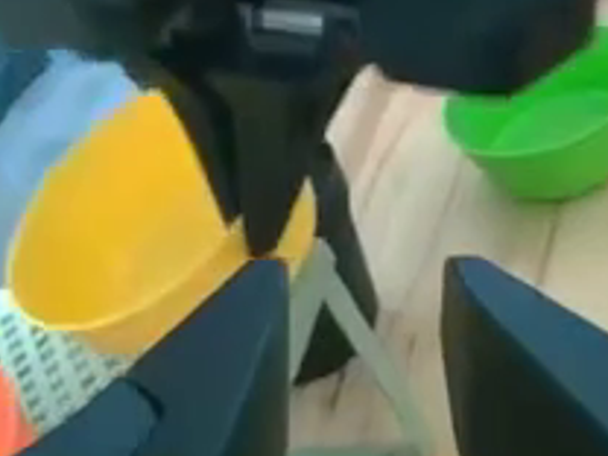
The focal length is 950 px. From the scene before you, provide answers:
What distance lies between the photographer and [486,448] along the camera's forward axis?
9.2cm

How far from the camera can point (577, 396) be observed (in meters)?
0.073

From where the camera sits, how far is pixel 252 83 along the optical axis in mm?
259

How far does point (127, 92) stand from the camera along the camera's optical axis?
337.0 cm

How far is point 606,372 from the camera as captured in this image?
0.253 ft

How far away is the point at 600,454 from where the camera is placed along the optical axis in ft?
0.222

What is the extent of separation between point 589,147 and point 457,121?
88 millimetres

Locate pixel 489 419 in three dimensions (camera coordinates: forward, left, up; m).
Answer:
(0.091, -0.017, -0.018)

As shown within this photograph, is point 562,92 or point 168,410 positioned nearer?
point 168,410

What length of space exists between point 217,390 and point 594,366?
3.1 cm

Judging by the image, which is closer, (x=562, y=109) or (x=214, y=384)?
(x=214, y=384)

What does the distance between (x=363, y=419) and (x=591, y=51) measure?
25.7cm

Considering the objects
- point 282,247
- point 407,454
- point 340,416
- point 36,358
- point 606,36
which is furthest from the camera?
point 606,36

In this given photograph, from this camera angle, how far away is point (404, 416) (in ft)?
1.414

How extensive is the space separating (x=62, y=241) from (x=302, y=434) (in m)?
0.179

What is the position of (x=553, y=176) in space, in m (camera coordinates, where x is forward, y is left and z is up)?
(0.514, -0.135, 0.028)

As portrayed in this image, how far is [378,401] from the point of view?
485mm

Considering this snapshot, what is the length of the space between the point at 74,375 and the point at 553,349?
0.321m

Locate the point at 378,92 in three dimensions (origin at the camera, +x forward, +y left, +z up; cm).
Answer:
(71.9, -5.6, 10.4)

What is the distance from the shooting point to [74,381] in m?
0.376

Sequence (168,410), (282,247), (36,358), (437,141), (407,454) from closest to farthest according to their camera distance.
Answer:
(168,410) < (282,247) < (36,358) < (407,454) < (437,141)

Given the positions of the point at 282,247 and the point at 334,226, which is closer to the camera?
the point at 282,247
